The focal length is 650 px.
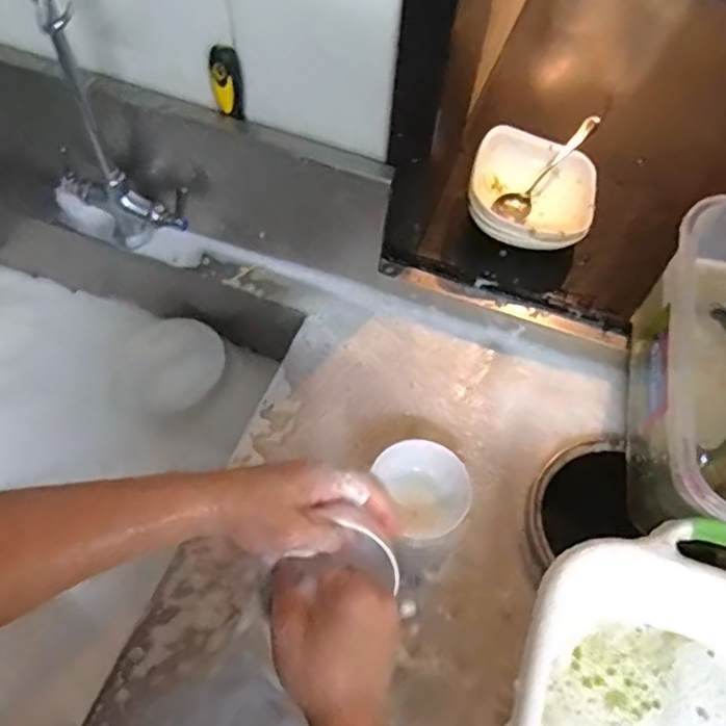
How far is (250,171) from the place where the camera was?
793 mm

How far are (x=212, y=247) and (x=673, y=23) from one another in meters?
1.116

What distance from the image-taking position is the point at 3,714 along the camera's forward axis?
2.320 ft

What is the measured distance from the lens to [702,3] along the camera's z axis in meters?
1.313

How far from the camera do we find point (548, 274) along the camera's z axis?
2.693 feet

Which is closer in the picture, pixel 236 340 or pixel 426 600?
pixel 426 600

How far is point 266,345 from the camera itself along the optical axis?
1.029 meters

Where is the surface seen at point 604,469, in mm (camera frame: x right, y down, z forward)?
(322, 142, 867)

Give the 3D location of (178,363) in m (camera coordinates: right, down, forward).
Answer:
(-0.258, 0.001, 0.910)

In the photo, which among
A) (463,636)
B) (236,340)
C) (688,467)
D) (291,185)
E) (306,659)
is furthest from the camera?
(236,340)

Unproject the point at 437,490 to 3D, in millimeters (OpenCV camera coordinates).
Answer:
(80, 137, 697)

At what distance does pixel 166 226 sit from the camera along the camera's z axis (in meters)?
0.854

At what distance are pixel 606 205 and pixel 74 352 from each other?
0.806 meters

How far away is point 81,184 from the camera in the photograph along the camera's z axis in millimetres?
853

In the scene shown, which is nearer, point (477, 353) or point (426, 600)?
point (426, 600)

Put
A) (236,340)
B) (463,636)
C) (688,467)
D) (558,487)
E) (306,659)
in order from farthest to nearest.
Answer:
(236,340), (558,487), (463,636), (688,467), (306,659)

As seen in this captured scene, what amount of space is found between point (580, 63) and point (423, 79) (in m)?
1.011

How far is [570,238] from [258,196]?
1.277ft

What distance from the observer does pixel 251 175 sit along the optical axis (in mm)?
799

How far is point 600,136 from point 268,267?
1.031m

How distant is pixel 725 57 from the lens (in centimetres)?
133.2

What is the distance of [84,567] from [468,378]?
0.504 meters

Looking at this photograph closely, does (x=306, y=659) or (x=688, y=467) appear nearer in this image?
(x=306, y=659)
